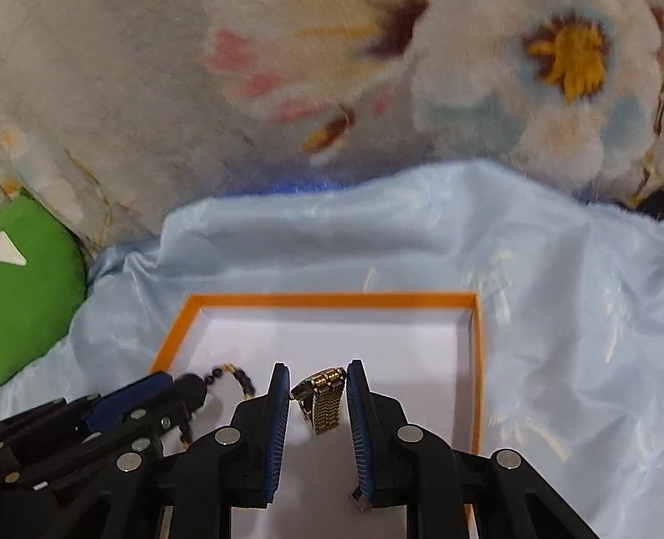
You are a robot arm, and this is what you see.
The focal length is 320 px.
Estimate the true distance between point (416, 433) and point (389, 213). Roughly is fine.
around 0.17m
What's the depth of point (318, 23) in this frame? Roughly is fine.
around 0.17m
Tell me the distance from the camera to the box at (333, 299). Roughly is fine.
around 0.20m
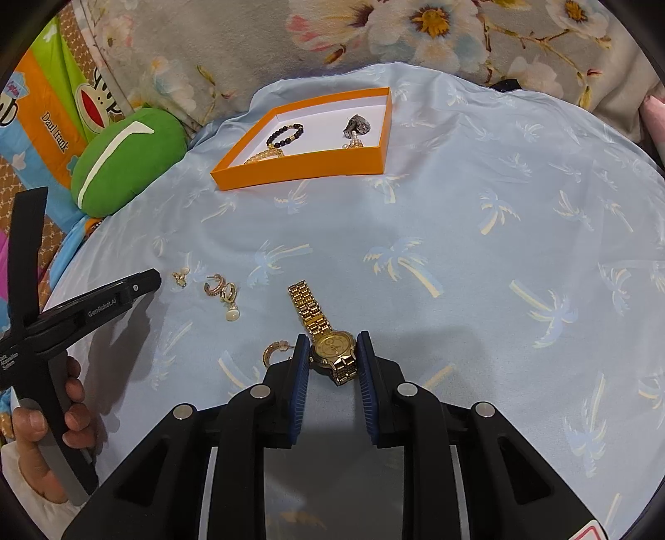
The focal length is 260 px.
Estimate the true distance between point (382, 158) and the gold watch at (328, 332). Roughly is fine.
around 0.17m
What's the depth of the gold watch at (328, 332) in this frame? Roughly is fine.
around 0.13m
Tell me the distance from the camera to point (393, 187). Roughly is fine.
around 0.21m
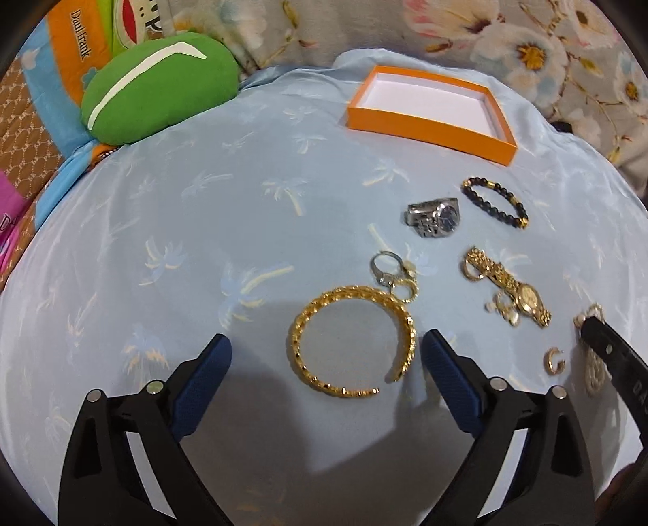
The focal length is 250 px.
Estimate the true distance between the empty orange box at (429, 121) and the silver watch at (435, 216). Roughly is fine.
around 0.15m
What's the depth of the empty orange box at (429, 121) in this frame? Roughly is fine.
around 0.22m
Tell me the distance from the camera to the gold watch at (510, 287). Roughly is fine.
around 0.13m
